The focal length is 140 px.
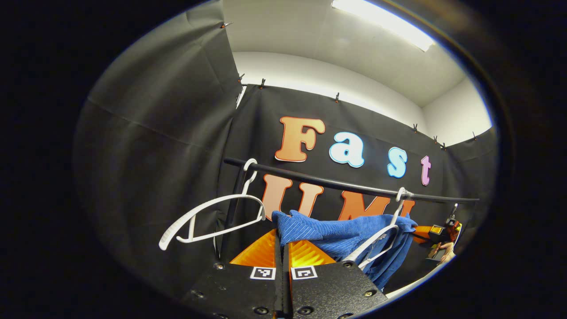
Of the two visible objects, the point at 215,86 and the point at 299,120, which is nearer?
the point at 215,86

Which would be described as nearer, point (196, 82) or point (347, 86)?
point (196, 82)

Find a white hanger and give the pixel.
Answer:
(376,235)

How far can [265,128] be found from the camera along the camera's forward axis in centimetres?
88.9

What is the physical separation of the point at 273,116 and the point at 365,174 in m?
0.74

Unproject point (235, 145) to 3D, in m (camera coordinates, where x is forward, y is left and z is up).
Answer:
(0.868, 0.308, 0.120)

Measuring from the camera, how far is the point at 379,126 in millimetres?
896

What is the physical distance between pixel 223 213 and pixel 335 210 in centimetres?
67.7

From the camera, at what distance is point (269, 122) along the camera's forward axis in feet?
2.96

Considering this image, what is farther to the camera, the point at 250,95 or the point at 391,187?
the point at 250,95

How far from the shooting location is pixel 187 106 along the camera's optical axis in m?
0.44

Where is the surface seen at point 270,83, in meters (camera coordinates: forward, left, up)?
(0.967, 0.108, 0.709)

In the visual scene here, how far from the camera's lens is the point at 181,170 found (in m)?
0.51

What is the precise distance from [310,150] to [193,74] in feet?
2.52

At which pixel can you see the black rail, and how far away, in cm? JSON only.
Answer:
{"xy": [336, 182], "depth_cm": 26.3}

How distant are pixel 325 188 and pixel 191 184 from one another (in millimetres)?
716

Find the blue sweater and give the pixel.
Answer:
(355,235)

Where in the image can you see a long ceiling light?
(388,20)

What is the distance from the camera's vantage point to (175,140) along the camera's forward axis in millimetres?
441

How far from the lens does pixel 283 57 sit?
3.369ft

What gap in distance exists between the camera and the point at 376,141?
33.70 inches
